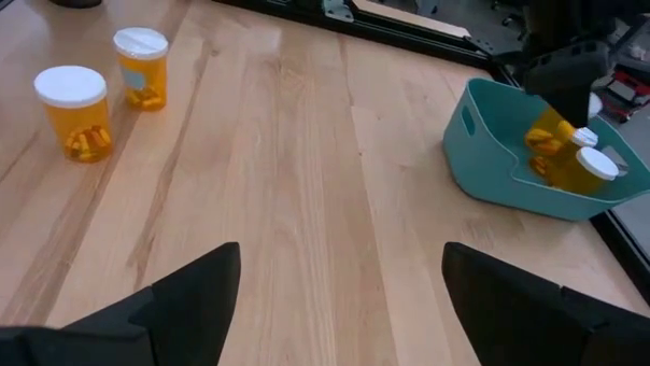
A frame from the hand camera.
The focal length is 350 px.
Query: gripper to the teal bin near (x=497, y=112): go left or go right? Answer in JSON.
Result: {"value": "right"}
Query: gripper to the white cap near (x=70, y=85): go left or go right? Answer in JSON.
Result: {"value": "left"}
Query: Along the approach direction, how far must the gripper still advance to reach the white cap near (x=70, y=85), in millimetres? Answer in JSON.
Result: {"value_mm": 170}
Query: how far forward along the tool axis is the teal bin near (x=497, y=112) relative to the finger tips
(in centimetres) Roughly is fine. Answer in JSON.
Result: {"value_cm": 36}
